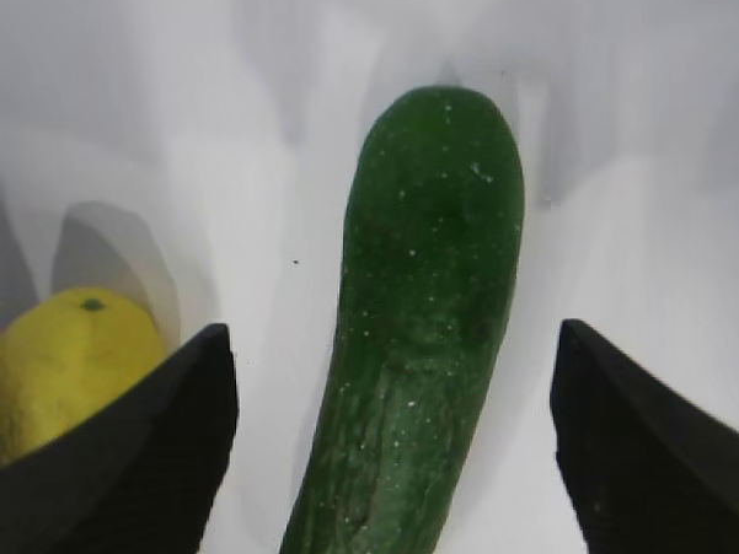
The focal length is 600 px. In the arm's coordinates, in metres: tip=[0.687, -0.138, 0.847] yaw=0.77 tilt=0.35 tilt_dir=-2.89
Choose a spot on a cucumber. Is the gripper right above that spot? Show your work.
Cucumber: pixel (424, 333)
Spot straight below the gripper: (409, 333)
Offset right in the picture ≈ 0.004 m
Offset up in the picture ≈ 0.000 m
Picture right, in the arm's axes = (cos(yaw), sin(yaw)) = (cos(0.77), sin(0.77)) = (0.718, 0.696)
Picture up, in the arm's axes = (-sin(yaw), cos(yaw)) = (-0.696, 0.718)
Move = offset right * picture right + offset up * picture up = 0.004 * (0.718, 0.696) + 0.000 * (-0.696, 0.718) = (0.003, 0.003) m
Goal = tip + move = (0.687, -0.138) + (0.003, 0.003) = (0.690, -0.135) m
Distance to move = sqrt(0.003^2 + 0.003^2) = 0.004 m
Lined up (within 0.02 m)? 0.004 < 0.02, so yes
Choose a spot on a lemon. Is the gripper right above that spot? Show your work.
Lemon: pixel (68, 364)
Spot straight below the gripper: (409, 333)
Offset right in the picture ≈ -0.096 m
Offset up in the picture ≈ -0.021 m
Picture right, in the arm's axes = (cos(yaw), sin(yaw)) = (cos(0.77), sin(0.77)) = (0.718, 0.696)
Picture up, in the arm's axes = (-sin(yaw), cos(yaw)) = (-0.696, 0.718)
Move = offset right * picture right + offset up * picture up = -0.096 * (0.718, 0.696) + (-0.021) * (-0.696, 0.718) = (-0.054, -0.082) m
Goal = tip + move = (0.687, -0.138) + (-0.054, -0.082) = (0.633, -0.220) m
Distance to move = sqrt((-0.054)^2 + (-0.082)^2) = 0.098 m
Lined up (within 0.02 m)? 0.098 >= 0.02, so no
